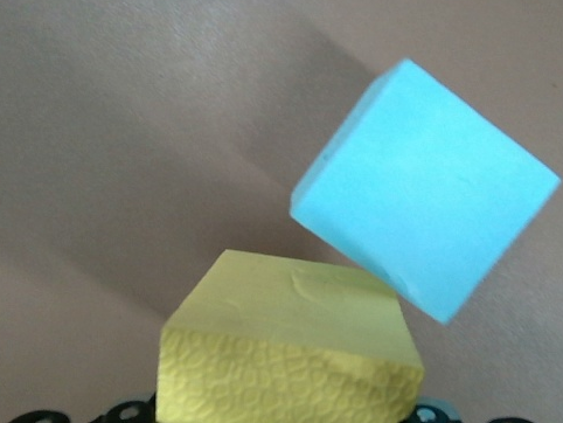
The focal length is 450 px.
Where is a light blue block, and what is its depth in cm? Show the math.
Location: (419, 191)
Opposite edges: (362, 266), (479, 116)
Apparent size = √((479 - 362)² + (266 - 116)²) = 190 px
Real size ≈ 5.6 cm
Depth = focal length · real size / apparent size = 450 · 5.6 / 190 = 13.3 cm
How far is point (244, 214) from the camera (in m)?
0.196
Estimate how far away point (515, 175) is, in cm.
13.4
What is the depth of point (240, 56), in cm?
18.6
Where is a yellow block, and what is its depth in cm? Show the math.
Location: (292, 372)
Opposite edges: (159, 369), (422, 369)
Apparent size = 422 - 159 = 263 px
Real size ≈ 6.0 cm
Depth = focal length · real size / apparent size = 450 · 6.0 / 263 = 10.3 cm
